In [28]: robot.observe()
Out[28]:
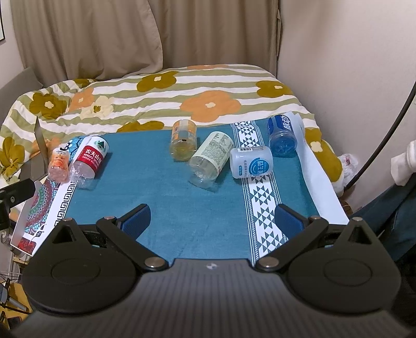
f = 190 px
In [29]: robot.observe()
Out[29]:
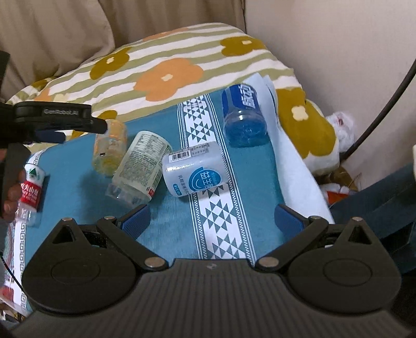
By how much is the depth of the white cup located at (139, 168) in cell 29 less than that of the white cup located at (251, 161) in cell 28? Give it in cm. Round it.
11
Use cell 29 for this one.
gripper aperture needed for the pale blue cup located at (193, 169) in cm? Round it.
7
